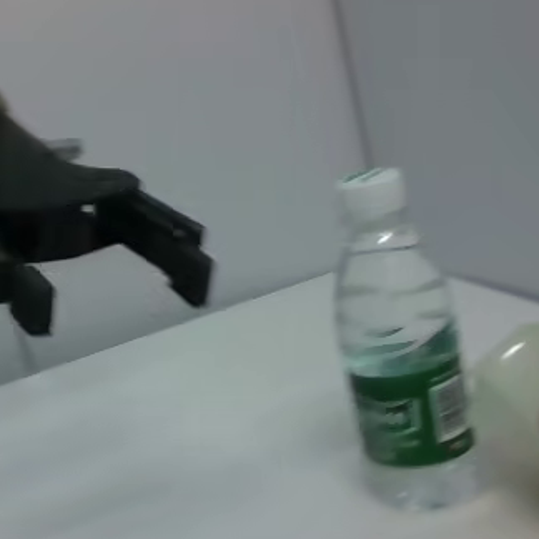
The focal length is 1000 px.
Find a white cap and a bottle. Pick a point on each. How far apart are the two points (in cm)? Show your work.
White cap: pixel (373, 193), depth ≈ 48.6 cm
Bottle: pixel (396, 318), depth ≈ 49.8 cm
Difference in the image plane ≈ 6.1 cm
Depth difference = 49.8 − 48.6 = 1.2 cm
Distance = √(difference in the image plane² + depth difference²) = √(6.1² + 1.2²) = 6.2 cm
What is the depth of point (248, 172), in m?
0.93
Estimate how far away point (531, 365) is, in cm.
57.9
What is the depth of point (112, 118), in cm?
88.5
